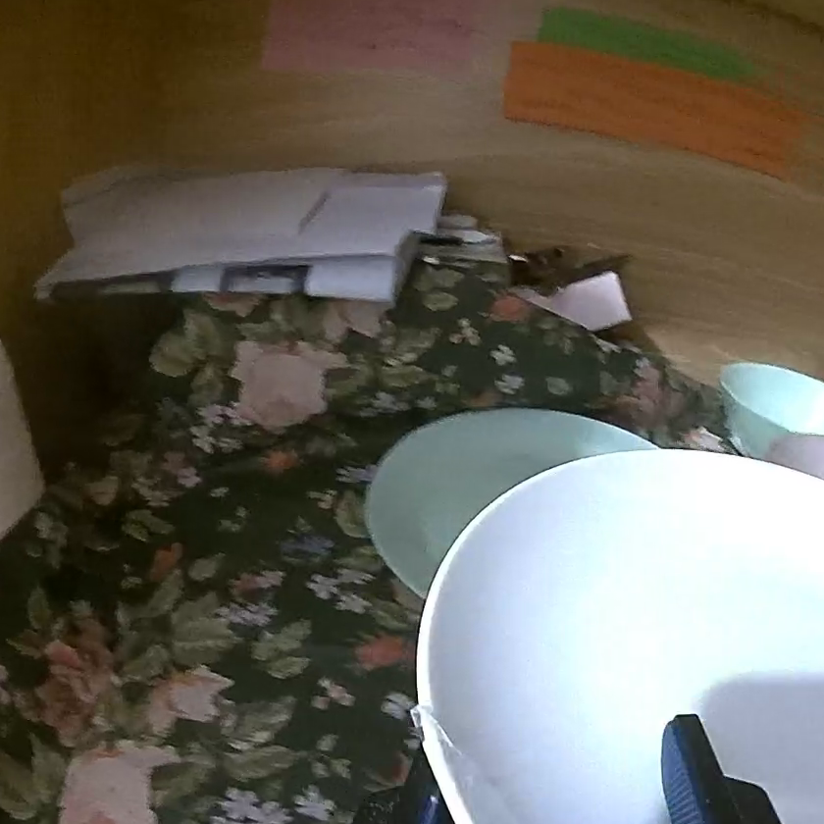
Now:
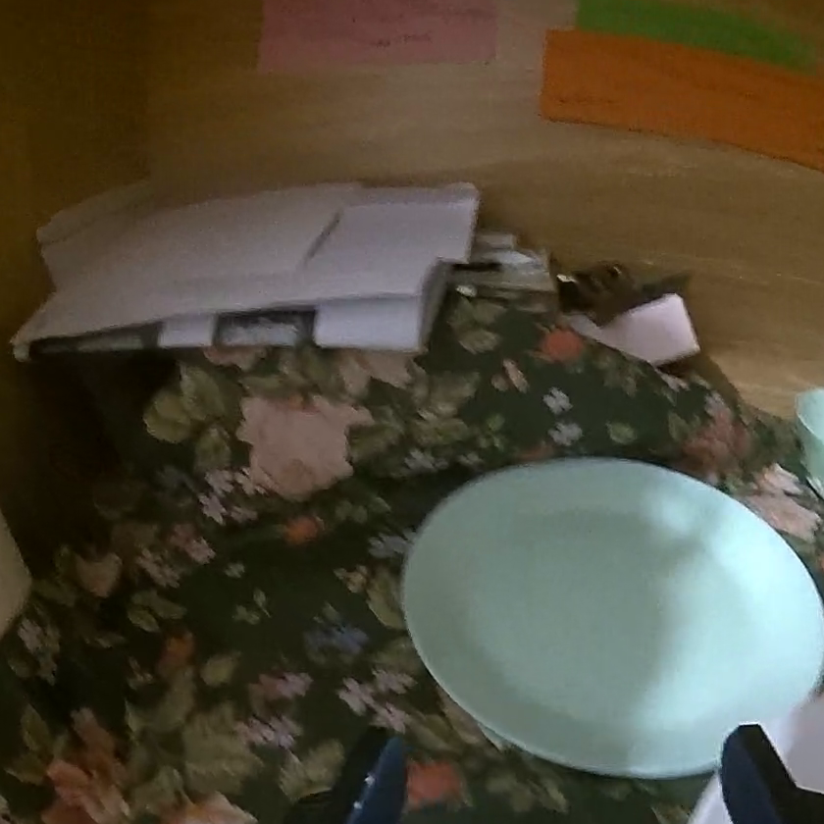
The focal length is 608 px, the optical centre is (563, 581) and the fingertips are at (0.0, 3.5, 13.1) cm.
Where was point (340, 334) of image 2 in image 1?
[329, 285]
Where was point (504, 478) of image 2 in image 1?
[455, 420]
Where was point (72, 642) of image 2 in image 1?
[76, 541]
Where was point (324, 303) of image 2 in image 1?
[317, 259]
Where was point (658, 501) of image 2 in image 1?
[591, 447]
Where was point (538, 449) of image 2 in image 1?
[485, 397]
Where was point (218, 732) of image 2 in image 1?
[202, 615]
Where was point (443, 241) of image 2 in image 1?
[415, 218]
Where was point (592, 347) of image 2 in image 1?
[536, 312]
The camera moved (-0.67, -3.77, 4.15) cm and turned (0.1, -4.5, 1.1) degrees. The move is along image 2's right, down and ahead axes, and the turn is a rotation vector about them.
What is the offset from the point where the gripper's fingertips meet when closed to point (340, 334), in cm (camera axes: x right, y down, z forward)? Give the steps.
In image 1: (329, 285)
Lens distortion: too large to triangulate
Depth ≈ 19.3 cm
Right of the camera ≈ -7.9 cm
Down from the camera ≈ -8.8 cm
From the fingertips = (right, down, depth) - fingertips = (-7.9, -8.8, 19.3) - (0.0, 3.5, 13.1) = (-7.9, -12.3, 6.2) cm
Is that point where the fingertips would close? no
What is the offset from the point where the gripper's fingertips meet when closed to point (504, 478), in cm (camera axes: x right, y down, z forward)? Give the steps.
In image 1: (455, 420)
Lens distortion: too large to triangulate
Depth ≈ 29.3 cm
Right of the camera = (x - centre x) * depth / focal length = (504 - 563) * 29.3 / 608 = -2.8 cm
Down from the camera = (y - centre y) * depth / focal length = (478 - 581) * 29.3 / 608 = -5.0 cm
From the fingertips = (right, down, depth) - fingertips = (-2.8, -5.0, 29.3) - (0.0, 3.5, 13.1) = (-2.8, -8.5, 16.2) cm
Is that point where the fingertips would close? no
